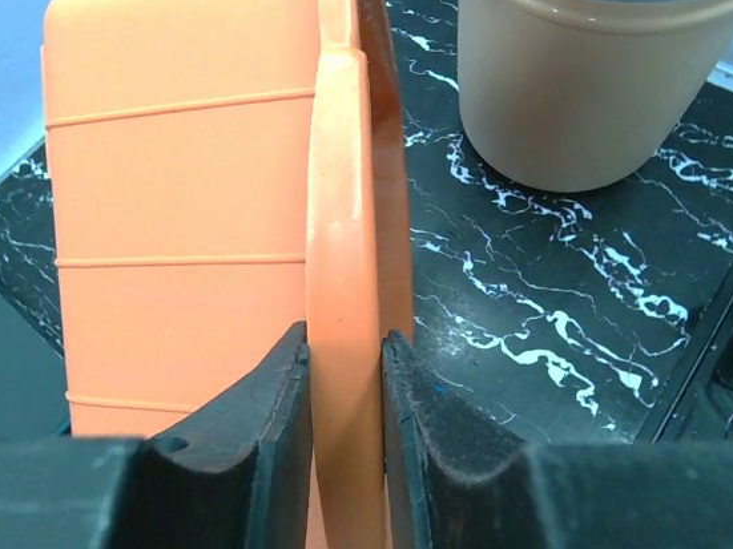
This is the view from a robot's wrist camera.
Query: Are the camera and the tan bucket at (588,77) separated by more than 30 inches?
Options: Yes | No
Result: No
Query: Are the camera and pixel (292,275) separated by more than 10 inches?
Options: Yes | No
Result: No
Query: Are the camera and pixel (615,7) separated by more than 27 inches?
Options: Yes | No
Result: No
